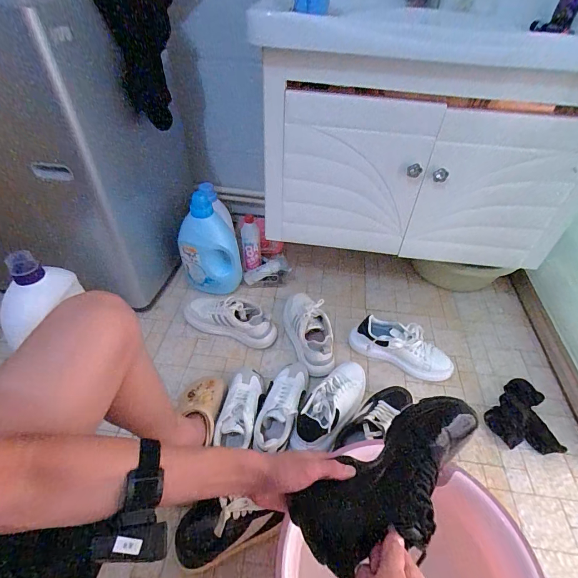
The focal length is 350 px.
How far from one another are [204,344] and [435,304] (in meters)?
0.751

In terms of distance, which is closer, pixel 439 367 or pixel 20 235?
pixel 439 367

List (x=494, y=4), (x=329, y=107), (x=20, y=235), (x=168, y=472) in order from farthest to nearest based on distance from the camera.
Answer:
(x=20, y=235)
(x=494, y=4)
(x=329, y=107)
(x=168, y=472)

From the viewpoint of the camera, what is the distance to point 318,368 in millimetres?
955

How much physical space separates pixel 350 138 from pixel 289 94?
0.568 ft

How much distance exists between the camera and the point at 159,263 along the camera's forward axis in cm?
114.1

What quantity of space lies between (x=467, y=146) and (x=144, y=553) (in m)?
0.910

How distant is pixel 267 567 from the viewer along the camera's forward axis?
64.9 centimetres

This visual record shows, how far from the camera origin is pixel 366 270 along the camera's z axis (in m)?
1.205

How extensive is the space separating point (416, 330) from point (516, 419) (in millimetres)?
311

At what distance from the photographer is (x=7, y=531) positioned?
30.5 centimetres

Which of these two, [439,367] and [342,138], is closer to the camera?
[342,138]

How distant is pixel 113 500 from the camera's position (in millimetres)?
346

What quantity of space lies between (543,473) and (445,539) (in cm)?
34.6

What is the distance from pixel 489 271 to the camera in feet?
3.486

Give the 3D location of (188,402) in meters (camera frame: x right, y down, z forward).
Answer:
(-0.233, 0.263, 0.816)

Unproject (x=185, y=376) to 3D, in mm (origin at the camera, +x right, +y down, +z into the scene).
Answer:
(-282, 238, 953)

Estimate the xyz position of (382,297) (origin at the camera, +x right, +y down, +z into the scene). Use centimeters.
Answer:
(31.7, 2.7, 119.5)

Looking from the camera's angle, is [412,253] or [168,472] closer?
[168,472]

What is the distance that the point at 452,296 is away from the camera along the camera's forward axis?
46.60 inches

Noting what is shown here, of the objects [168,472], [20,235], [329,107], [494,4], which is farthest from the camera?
[20,235]

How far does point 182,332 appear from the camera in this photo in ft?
3.544

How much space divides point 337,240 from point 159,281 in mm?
611
